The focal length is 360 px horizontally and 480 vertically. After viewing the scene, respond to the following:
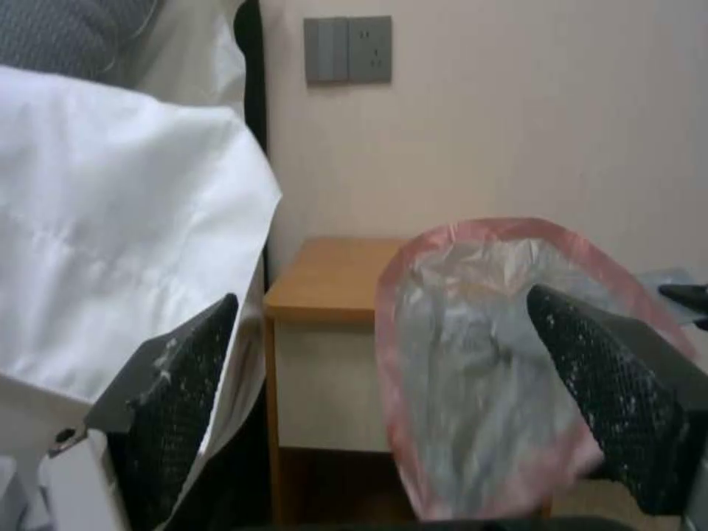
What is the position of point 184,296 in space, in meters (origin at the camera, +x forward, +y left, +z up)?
(0.168, 0.080, -0.009)

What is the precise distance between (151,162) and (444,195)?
0.630 m

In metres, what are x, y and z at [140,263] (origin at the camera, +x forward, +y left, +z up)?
(0.173, 0.103, 0.003)

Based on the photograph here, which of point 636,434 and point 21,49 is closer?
point 636,434

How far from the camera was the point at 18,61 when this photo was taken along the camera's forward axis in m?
0.339

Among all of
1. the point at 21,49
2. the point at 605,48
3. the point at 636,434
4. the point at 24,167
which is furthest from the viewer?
the point at 605,48

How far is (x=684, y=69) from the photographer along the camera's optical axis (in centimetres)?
66.5

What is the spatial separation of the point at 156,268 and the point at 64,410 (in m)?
0.068

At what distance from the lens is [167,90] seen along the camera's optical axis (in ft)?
1.667

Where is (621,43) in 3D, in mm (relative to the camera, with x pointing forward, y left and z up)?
(658, -499, 317)

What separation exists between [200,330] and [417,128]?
66.8cm

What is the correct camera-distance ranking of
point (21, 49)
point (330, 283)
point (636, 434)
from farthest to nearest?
point (330, 283), point (21, 49), point (636, 434)

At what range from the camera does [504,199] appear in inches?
28.95

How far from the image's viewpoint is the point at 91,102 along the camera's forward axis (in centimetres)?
18.2

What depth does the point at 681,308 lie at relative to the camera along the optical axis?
29.6 centimetres

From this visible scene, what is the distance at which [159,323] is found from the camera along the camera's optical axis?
0.546ft

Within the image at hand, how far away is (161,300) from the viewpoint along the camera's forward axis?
16.9 cm

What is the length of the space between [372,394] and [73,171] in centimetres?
39.7

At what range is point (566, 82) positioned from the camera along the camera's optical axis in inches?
26.69

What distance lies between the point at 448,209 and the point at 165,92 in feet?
1.735

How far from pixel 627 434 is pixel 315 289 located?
437 mm

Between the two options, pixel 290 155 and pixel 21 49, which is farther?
pixel 290 155

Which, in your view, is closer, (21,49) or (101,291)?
(101,291)
